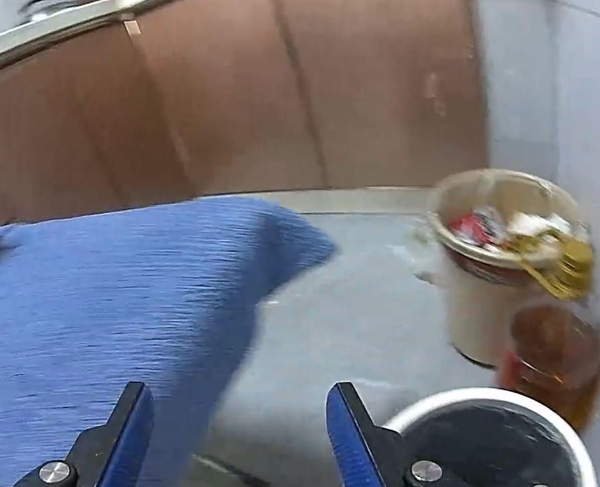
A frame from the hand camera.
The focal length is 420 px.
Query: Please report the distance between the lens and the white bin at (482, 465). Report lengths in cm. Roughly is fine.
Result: 42cm
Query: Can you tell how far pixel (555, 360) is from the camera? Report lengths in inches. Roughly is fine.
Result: 18in
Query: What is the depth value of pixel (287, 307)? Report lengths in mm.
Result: 959mm
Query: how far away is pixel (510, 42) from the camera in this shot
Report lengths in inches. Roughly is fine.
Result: 26in
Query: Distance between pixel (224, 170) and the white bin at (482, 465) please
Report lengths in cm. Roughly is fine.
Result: 108cm
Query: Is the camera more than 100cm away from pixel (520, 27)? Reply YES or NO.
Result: NO
